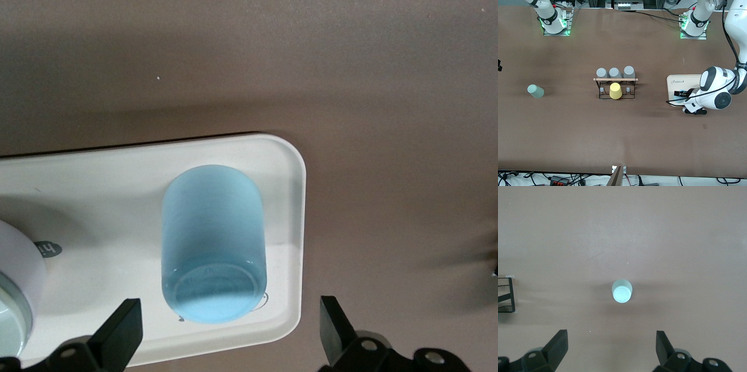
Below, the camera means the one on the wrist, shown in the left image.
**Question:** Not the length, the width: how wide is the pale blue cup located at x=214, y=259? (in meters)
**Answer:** It measures about 0.059m.

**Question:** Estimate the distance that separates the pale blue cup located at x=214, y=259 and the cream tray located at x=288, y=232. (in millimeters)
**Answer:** 122mm or so.

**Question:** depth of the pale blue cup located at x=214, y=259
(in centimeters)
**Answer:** The depth is 14.3cm.

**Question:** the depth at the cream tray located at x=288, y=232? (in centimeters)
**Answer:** 25.5cm or so.

